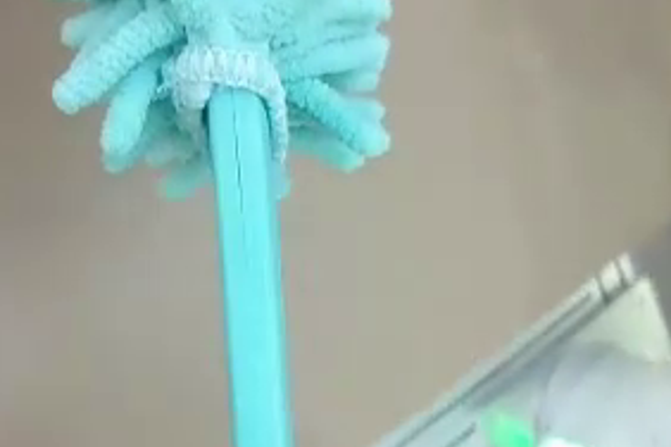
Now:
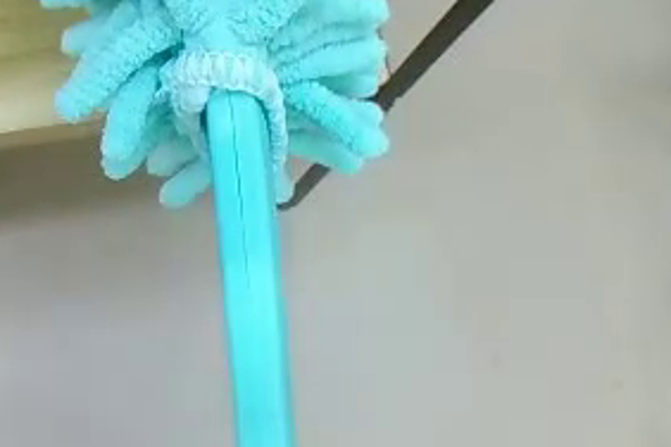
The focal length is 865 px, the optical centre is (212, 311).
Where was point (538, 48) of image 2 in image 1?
out of view
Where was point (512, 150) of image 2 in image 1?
out of view
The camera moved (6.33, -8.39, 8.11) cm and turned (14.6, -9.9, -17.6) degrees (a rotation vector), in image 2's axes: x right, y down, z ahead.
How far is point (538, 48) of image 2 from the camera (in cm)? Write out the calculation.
In image 1: out of view, so can't triangulate
Depth by eye ≈ 49.3 cm
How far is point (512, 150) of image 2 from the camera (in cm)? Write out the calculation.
In image 1: out of view, so can't triangulate
Depth by eye ≈ 47.8 cm
